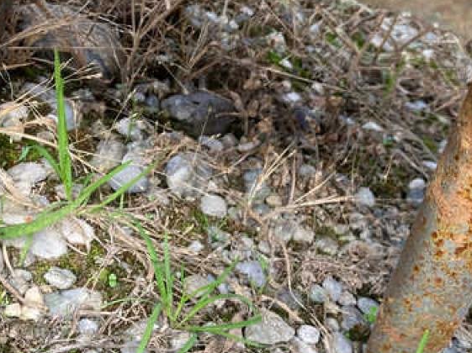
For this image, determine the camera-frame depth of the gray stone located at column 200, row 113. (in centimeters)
roughly 126.0 centimetres
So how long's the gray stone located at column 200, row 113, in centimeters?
roughly 6.5 centimetres
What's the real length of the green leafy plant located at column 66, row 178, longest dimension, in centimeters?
roughly 12.4 centimetres
